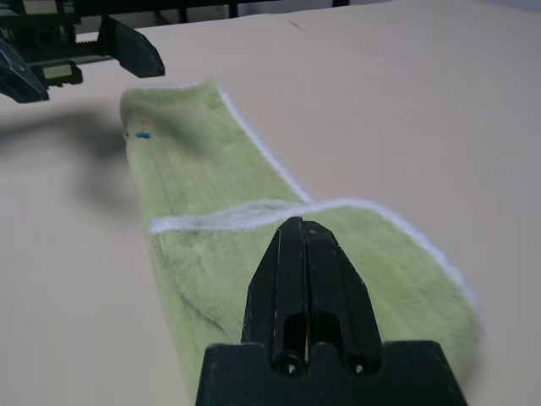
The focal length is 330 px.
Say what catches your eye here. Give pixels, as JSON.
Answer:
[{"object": "towel", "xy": [254, 254]}]

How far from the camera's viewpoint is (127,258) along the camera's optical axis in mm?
224

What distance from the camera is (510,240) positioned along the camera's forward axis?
250mm

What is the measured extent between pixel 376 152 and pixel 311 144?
0.211 ft

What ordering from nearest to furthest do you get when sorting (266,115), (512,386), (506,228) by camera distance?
1. (512,386)
2. (506,228)
3. (266,115)

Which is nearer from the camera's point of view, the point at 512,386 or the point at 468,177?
the point at 512,386

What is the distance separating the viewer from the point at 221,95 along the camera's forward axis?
38.1 centimetres

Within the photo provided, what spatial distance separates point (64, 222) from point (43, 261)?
0.036 m

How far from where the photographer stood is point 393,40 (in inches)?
23.08

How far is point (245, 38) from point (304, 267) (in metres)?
0.554

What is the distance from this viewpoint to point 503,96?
44.3 cm

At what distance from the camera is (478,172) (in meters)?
0.312

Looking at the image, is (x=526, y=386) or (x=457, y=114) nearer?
(x=526, y=386)

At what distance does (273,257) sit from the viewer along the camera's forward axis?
100mm

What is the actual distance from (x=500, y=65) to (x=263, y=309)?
630mm

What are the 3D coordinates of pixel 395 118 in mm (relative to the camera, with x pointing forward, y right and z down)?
(380, 149, -100)

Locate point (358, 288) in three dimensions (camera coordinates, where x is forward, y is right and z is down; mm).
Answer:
(86, 24, 22)

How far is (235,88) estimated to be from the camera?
1.367 feet
